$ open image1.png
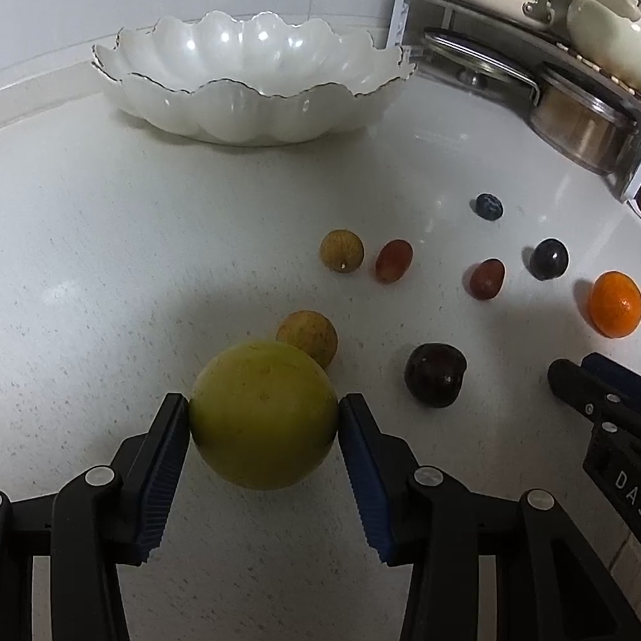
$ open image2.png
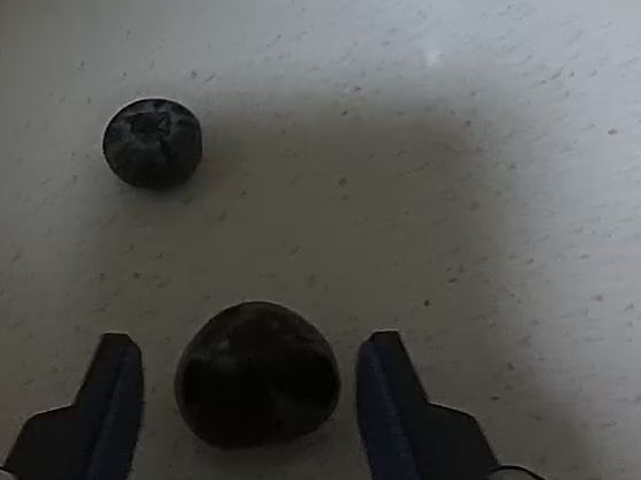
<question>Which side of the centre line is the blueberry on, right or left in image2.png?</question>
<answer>Left.</answer>
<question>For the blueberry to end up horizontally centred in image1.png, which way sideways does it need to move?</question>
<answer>Left.</answer>
